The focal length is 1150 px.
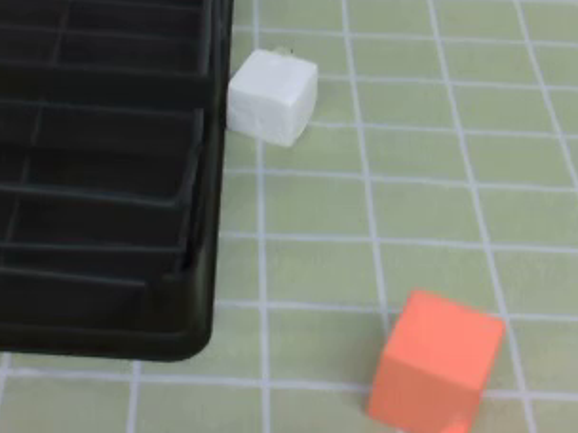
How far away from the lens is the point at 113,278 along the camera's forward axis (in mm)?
423

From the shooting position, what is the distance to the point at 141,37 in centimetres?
55.1

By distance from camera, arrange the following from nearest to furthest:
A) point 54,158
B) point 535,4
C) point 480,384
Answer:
point 480,384
point 54,158
point 535,4

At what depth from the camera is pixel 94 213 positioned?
0.446 m

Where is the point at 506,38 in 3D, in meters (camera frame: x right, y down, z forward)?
(0.116, -0.095, 0.623)

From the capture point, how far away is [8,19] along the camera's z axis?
55.4cm

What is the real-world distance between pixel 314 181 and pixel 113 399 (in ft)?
0.495

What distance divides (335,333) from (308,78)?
0.455ft

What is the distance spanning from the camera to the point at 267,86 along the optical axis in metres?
0.533

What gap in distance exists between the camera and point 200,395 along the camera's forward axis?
42.6 cm

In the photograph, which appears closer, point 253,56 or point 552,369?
point 552,369

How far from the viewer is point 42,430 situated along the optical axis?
40.7 cm

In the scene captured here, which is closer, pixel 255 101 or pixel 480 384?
pixel 480 384

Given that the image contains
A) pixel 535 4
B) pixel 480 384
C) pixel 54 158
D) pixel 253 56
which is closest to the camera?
pixel 480 384

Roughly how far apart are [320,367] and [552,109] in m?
0.213

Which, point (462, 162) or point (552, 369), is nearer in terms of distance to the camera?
point (552, 369)

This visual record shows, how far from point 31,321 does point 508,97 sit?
0.280 m

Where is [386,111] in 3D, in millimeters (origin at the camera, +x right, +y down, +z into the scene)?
(48, -52, 565)

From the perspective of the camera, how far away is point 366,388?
0.440 m

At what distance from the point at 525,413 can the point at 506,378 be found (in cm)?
1.6

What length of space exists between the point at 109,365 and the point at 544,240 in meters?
0.202

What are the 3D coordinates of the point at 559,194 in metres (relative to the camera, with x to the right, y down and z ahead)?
(0.124, -0.010, 0.536)

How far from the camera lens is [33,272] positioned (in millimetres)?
419
